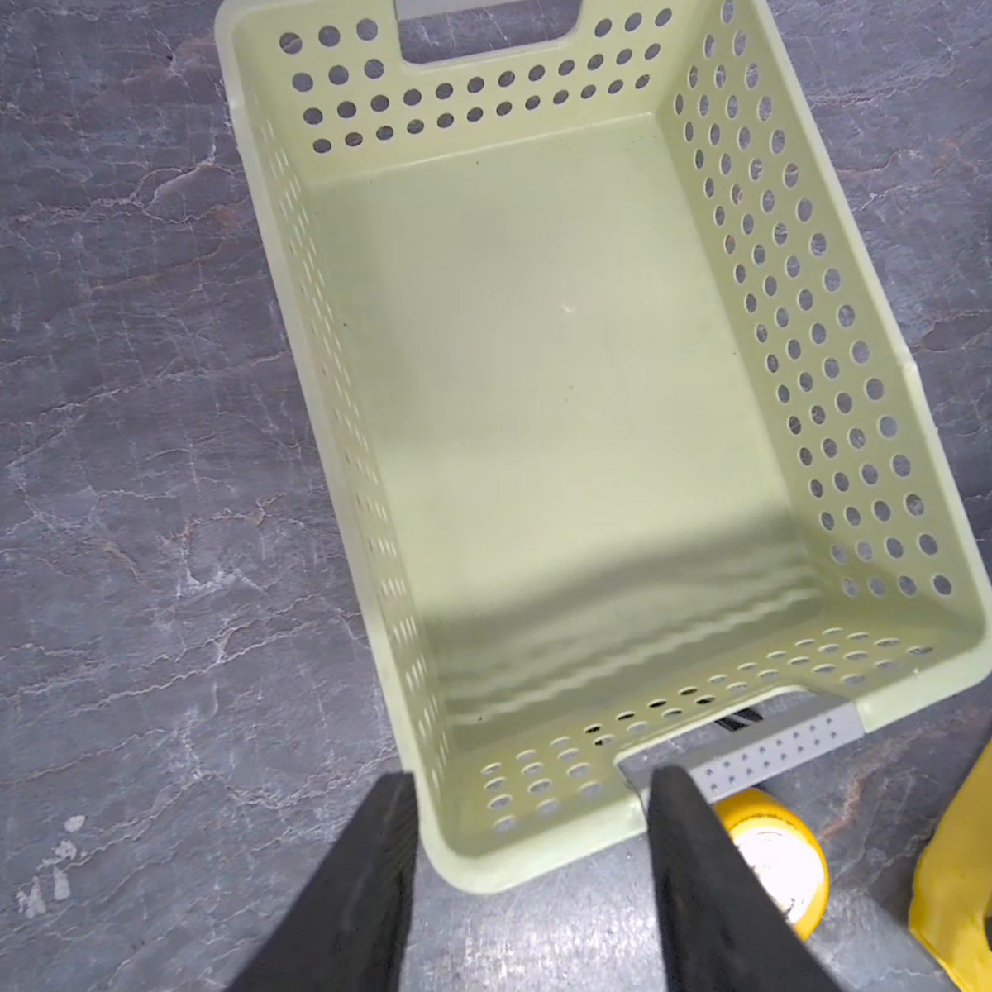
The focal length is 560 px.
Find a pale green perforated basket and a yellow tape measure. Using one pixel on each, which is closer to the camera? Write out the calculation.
Pale green perforated basket: at (648, 501), depth ≈ 27.2 cm
Yellow tape measure: at (775, 841), depth ≈ 23.2 cm
Comparison: 23.2 < 27.2
Closer to the camera: yellow tape measure
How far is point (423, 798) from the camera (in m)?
0.164
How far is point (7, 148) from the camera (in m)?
0.263
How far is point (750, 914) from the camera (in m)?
0.064
